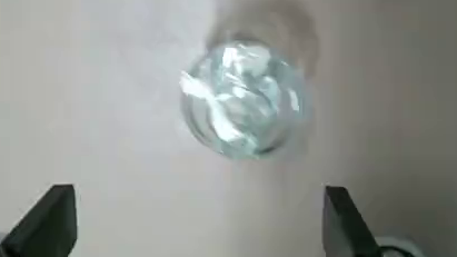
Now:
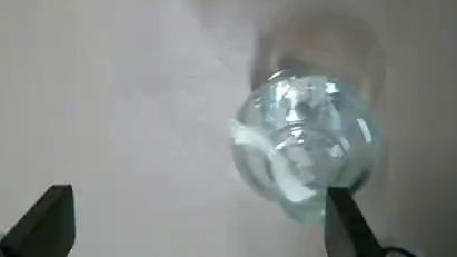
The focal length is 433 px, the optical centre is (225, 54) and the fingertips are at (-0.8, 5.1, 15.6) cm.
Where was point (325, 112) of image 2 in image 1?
[263, 78]
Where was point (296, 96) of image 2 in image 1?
[241, 61]
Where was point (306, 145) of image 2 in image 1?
[242, 100]
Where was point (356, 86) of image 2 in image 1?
[293, 63]
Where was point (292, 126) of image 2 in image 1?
[234, 85]
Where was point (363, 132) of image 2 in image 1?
[291, 100]
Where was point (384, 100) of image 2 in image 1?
[316, 77]
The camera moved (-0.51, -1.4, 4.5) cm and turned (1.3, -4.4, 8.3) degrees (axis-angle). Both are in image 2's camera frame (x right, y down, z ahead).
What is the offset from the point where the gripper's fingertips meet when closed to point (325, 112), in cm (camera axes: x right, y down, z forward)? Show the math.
Same point in image 1: (263, 78)
Lens distortion: small
Without the rotation = (263, 78) rotated by (-1.3, 4.4, -8.3) degrees = (301, 80)
Parallax in y = 80 − 112 = -32 px
Pixels from centre = 80 − 54 = 26 px
Depth = (focal length × move down − pixels from centre × move ahead) / parallax = (433 × (-1.4) − 26 × 4.5) / (-32) = (-606.2 − 117) / (-32) = -723.2 / (-32) = 22.6 cm
Right of the camera = (x − centre x) × depth / focal length = (325 − 225) × 22.6 / 433 = 5.2 cm
Down from the camera = (y − centre y) × depth / focal length = (112 − 54) × 22.6 / 433 = 3.0 cm
From the fingertips = (right, down, depth) − fingertips = (5.2, 3.0, 22.6) − (-0.8, 5.1, 15.6) = (6.0, -2.1, 7.0) cm
Would closing now pinch that exact spot? no
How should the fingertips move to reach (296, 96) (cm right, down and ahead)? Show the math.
Same point in image 1: (241, 61)
Lens distortion: small
Without the rotation = (241, 61) rotated by (-1.3, 4.4, -8.3) degrees = (276, 66)
Parallax in y = 66 − 96 = -30 px
Pixels from centre = 66 − 54 = 12 px
Depth = (focal length × move down − pixels from centre × move ahead) / parallax = (433 × (-1.4) − 12 × 4.5) / (-30) = (-606.2 − 54) / (-30) = -660.2 / (-30) = 22.0 cm
Right of the camera = (x − centre x) × depth / focal length = (296 − 225) × 22.0 / 433 = 3.6 cm
Down from the camera = (y − centre y) × depth / focal length = (96 − 54) × 22.0 / 433 = 2.1 cm
From the fingertips = (right, down, depth) − fingertips = (3.6, 2.1, 22.0) − (-0.8, 5.1, 15.6) = (4.4, -3.0, 6.4) cm
Would closing now pinch that exact spot? no
